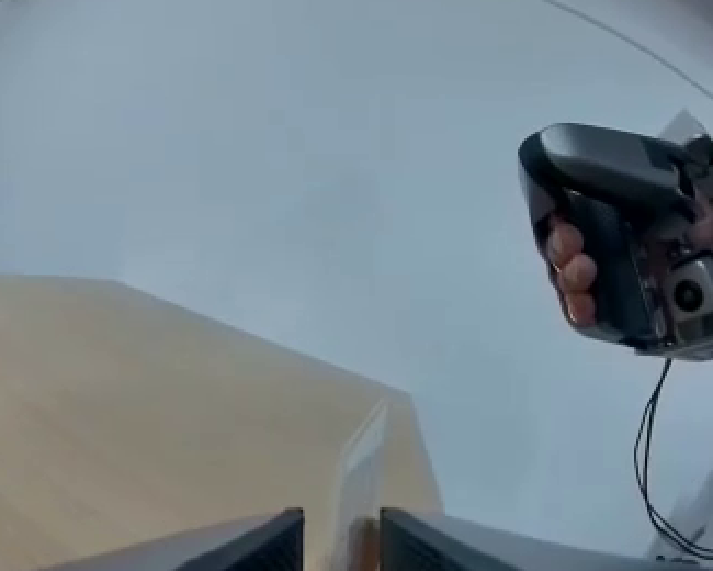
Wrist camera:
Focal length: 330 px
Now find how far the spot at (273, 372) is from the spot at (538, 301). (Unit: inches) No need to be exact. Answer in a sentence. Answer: My estimate is 28 inches.
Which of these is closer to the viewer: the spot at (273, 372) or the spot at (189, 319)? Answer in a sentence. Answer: The spot at (273, 372) is closer to the camera.
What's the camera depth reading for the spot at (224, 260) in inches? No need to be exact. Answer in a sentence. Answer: That's 36 inches.
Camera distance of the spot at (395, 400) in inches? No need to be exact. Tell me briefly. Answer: Estimated at 29 inches.
